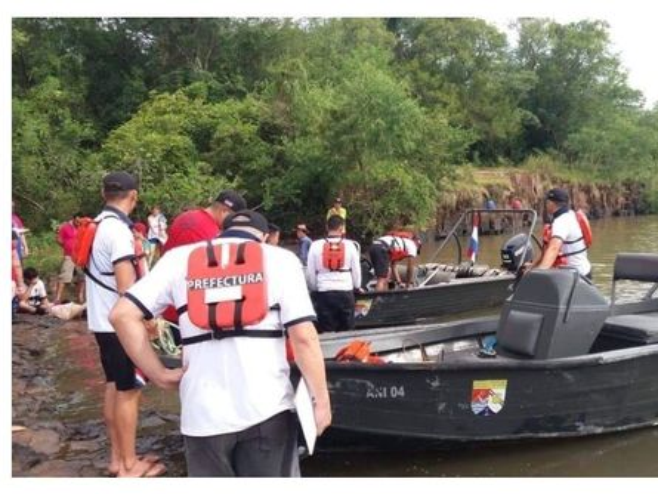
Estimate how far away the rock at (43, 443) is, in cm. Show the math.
Edge pixels: (29, 444), (62, 444)
Physical span ≈ 22.1 cm
Span in pixels = 62 - 29 = 33 px
Focal length ≈ 710 px
Depth = focal length · physical span / span in pixels = 710 · 22.1 / 33 = 475.5 cm
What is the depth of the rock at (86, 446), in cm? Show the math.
Edge pixels: (68, 445), (101, 445)
Physical span ≈ 21.9 cm
Span in pixels = 101 - 68 = 33 px
Depth = focal length · physical span / span in pixels = 710 · 21.9 / 33 = 471.2 cm
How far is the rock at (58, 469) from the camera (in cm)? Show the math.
Edge pixels: (30, 468), (82, 468)
Physical span ≈ 31.2 cm
Span in pixels = 82 - 30 = 52 px
Depth = focal length · physical span / span in pixels = 710 · 31.2 / 52 = 426.0 cm
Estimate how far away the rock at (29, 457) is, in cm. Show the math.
Edge pixels: (16, 442), (16, 476)
Physical span ≈ 21.1 cm
Span in pixels = 476 - 442 = 34 px
Depth = focal length · physical span / span in pixels = 710 · 21.1 / 34 = 440.6 cm
